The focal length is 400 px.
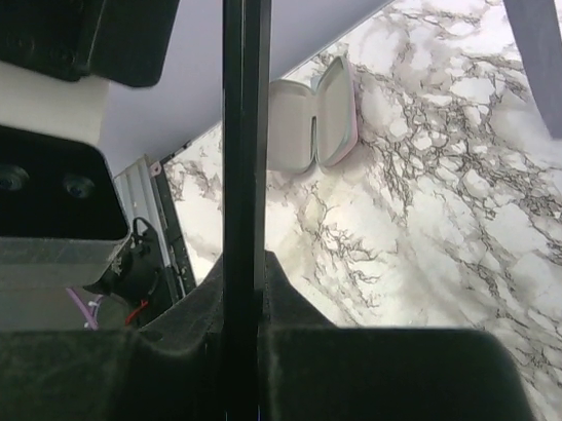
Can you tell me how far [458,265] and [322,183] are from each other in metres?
0.210

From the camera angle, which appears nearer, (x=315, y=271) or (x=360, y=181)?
(x=315, y=271)

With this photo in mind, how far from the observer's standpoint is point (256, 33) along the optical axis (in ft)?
0.218

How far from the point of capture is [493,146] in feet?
1.555

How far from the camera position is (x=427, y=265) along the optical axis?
1.437ft

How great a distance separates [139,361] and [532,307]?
1.391 ft

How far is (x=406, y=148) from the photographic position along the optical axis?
0.528m

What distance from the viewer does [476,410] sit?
30mm

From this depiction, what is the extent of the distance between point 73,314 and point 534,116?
2.326 feet

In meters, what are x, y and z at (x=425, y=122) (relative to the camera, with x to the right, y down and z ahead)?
(0.191, -0.116, 0.534)

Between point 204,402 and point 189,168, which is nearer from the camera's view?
point 204,402

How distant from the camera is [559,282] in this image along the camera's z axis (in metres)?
0.376

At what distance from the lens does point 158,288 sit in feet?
1.929

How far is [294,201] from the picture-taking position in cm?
56.6

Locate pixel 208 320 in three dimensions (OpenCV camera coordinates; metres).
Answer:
(-0.015, 0.023, 0.083)

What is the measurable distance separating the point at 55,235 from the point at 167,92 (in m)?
0.673

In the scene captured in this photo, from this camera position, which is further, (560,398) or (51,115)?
(560,398)
